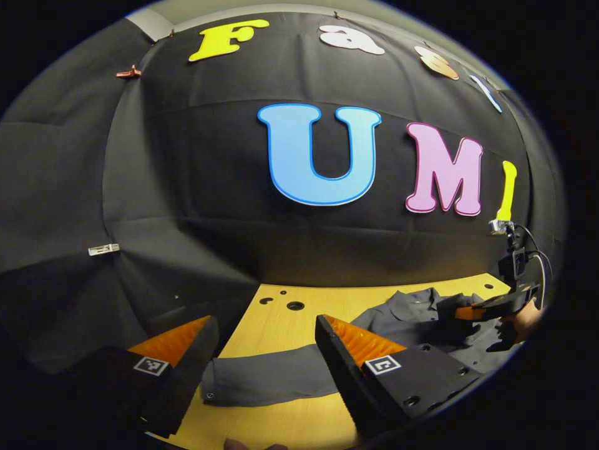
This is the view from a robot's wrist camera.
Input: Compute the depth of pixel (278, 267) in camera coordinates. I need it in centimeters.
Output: 64.3 cm or so.
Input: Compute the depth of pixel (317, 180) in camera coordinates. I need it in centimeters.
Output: 50.6 cm or so.
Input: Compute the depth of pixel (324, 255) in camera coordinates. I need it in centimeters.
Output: 60.6 cm or so.
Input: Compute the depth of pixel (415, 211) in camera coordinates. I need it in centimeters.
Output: 52.9 cm or so.
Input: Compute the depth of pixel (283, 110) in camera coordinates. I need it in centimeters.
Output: 44.9 cm or so.
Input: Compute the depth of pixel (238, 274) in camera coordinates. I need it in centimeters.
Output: 64.8 cm or so.
